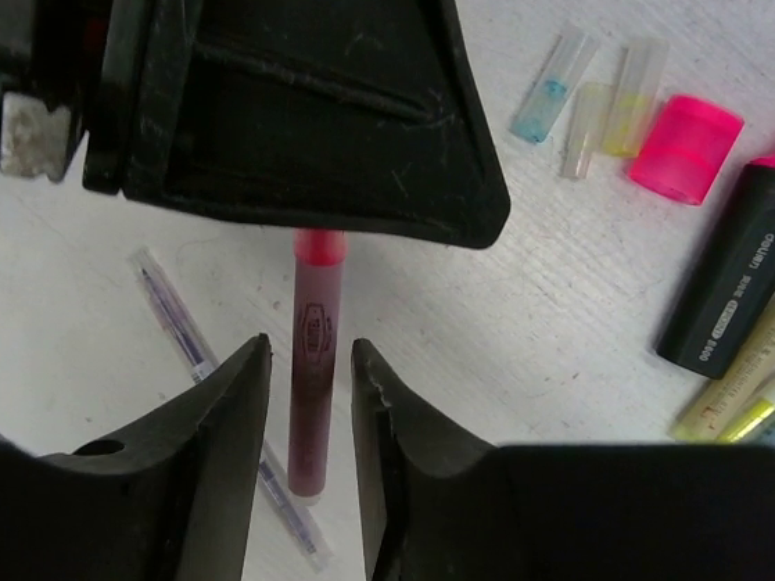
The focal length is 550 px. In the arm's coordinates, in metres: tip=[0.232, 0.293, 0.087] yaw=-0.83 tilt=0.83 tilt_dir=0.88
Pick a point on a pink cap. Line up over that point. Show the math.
Pink cap: at (689, 142)
Where the gripper would land: (308, 352)
Error right in the picture ≈ 0.119 m
Error up in the picture ≈ 0.067 m
Picture right, in the arm's axes = (cos(yaw), sin(yaw)) = (cos(-0.83), sin(-0.83)) = (0.675, -0.738)
Picture up, in the arm's axes = (-sin(yaw), cos(yaw)) = (0.738, 0.675)
Move = error right × picture right + error up × picture up = 0.119 × (0.675, -0.738) + 0.067 × (0.738, 0.675) = (0.130, -0.043) m
New position = tip + move = (0.232, 0.293) + (0.130, -0.043) = (0.362, 0.250) m
Length of the move = √(0.130² + (-0.043)²) = 0.137 m
Lined up before the move (within 0.02 m)? 0.137 ≥ 0.02, so no
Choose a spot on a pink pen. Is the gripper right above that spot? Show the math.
Pink pen: at (320, 250)
Where the gripper would land: (308, 352)
Error right in the picture ≈ 0.007 m
Error up in the picture ≈ 0.029 m
Picture right, in the arm's axes = (cos(yaw), sin(yaw)) = (cos(-0.83), sin(-0.83)) = (0.675, -0.738)
Picture up, in the arm's axes = (-sin(yaw), cos(yaw)) = (0.738, 0.675)
Move = error right × picture right + error up × picture up = 0.007 × (0.675, -0.738) + 0.029 × (0.738, 0.675) = (0.026, 0.014) m
New position = tip + move = (0.232, 0.293) + (0.026, 0.014) = (0.258, 0.307) m
Length of the move = √(0.026² + 0.014²) = 0.030 m
Lined up (within 0.02 m)? 0.030 ≥ 0.02, so no
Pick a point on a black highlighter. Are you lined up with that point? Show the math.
Black highlighter: at (729, 287)
Where the gripper would land: (308, 352)
Error right in the picture ≈ 0.137 m
Error up in the picture ≈ 0.017 m
Picture right, in the arm's axes = (cos(yaw), sin(yaw)) = (cos(-0.83), sin(-0.83)) = (0.675, -0.738)
Picture up, in the arm's axes = (-sin(yaw), cos(yaw)) = (0.738, 0.675)
Move = error right × picture right + error up × picture up = 0.137 × (0.675, -0.738) + 0.017 × (0.738, 0.675) = (0.105, -0.090) m
New position = tip + move = (0.232, 0.293) + (0.105, -0.090) = (0.337, 0.203) m
Length of the move = √(0.105² + (-0.090)²) = 0.138 m
Lined up (within 0.02 m)? 0.138 ≥ 0.02, so no
